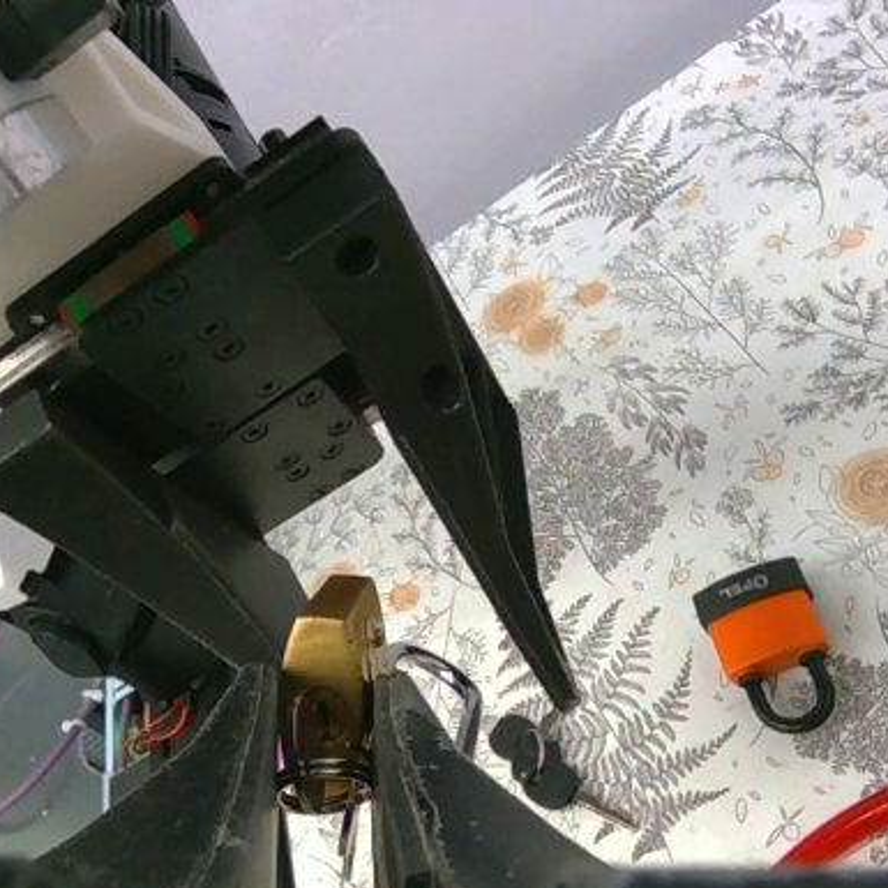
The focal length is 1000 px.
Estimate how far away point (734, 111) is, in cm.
61.7
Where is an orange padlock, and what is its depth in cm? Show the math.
Location: (755, 610)
Edges: (741, 573), (809, 730)
Span in pixels = sqrt((809 - 741)**2 + (730 - 573)**2) = 171 px
Physical span ~ 7.0 cm
Depth = focal length * physical span / span in pixels = 1000 * 7.0 / 171 = 40.9 cm
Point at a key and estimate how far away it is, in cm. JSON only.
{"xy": [552, 785], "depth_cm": 44.7}
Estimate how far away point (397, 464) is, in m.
0.638
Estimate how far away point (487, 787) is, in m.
0.096
